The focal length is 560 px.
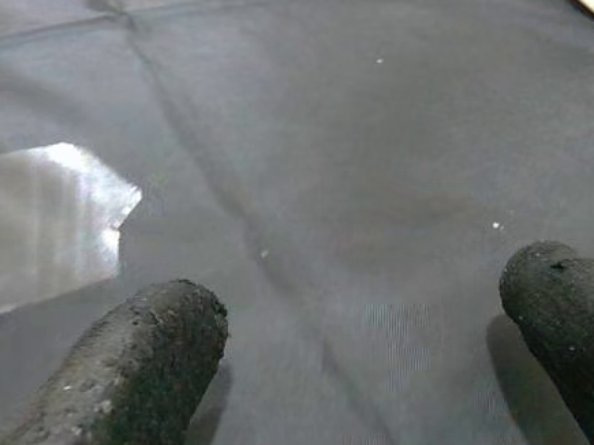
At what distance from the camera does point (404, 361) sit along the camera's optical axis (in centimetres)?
11.8

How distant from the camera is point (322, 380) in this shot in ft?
0.380

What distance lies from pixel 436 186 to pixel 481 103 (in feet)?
0.140

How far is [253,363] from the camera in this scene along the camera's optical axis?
0.119 metres

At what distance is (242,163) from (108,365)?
0.096 meters

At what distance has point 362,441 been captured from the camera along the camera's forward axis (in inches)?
4.21

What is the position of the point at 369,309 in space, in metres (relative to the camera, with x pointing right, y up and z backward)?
(0.017, -0.020, -0.126)

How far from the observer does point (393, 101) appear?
177 mm

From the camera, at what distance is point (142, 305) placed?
84 millimetres

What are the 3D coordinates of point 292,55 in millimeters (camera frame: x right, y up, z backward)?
(-1, 58, -194)

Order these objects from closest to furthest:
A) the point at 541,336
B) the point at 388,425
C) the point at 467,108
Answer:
the point at 541,336 < the point at 388,425 < the point at 467,108

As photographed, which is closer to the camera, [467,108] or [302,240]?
[302,240]

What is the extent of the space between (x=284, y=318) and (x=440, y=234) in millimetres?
46

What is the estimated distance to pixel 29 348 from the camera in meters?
0.124

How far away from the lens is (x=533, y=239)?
0.139 meters

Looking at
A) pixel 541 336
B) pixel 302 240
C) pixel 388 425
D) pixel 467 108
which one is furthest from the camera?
pixel 467 108

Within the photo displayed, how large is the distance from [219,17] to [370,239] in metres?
0.116

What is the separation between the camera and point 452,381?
11.4 centimetres

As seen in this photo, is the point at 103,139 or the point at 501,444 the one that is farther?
the point at 103,139

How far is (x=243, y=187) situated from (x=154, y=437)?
0.088 meters

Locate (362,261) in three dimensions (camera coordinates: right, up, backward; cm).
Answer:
(1.6, -1.0, -13.4)

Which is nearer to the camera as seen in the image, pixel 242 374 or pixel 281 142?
pixel 242 374

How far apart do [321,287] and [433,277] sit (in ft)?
0.089
